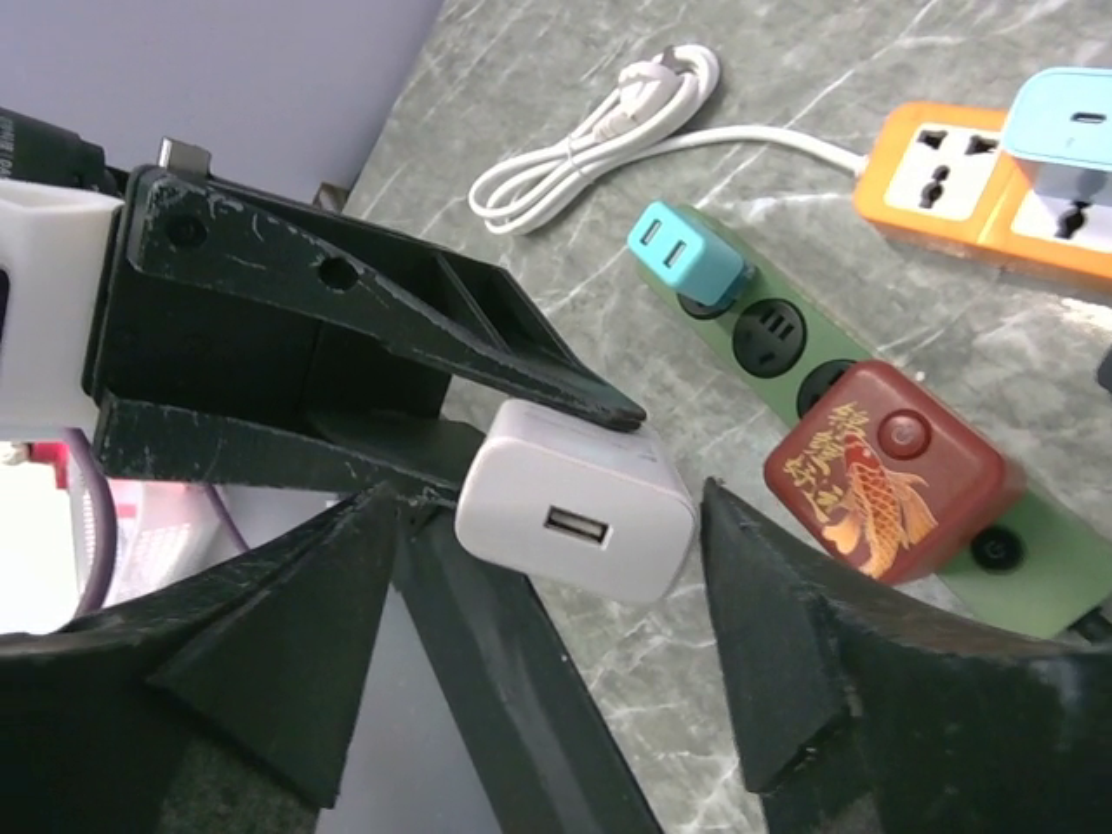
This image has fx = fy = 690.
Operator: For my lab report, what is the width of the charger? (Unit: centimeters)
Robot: 4.6 cm
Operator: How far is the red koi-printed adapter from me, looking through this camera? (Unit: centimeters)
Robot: 20.9 cm
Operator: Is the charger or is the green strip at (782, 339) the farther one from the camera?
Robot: the green strip
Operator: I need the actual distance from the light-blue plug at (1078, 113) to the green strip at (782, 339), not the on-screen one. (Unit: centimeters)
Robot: 13.1 cm
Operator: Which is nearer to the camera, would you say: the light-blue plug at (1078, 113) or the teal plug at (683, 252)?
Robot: the light-blue plug
